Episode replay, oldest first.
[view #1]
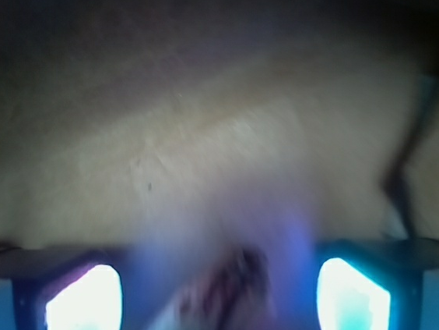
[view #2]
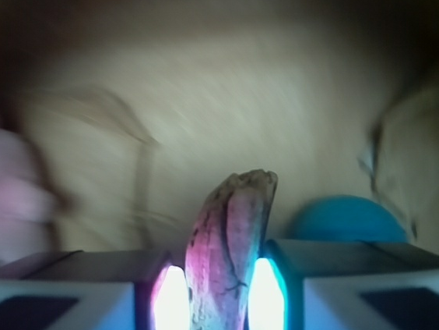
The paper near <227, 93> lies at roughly 13 cm from the camera.
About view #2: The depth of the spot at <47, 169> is 13 cm.
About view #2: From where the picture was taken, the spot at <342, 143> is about 13 cm away.
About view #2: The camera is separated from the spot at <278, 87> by 13 cm.
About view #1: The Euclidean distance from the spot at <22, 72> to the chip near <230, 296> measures 12 cm.
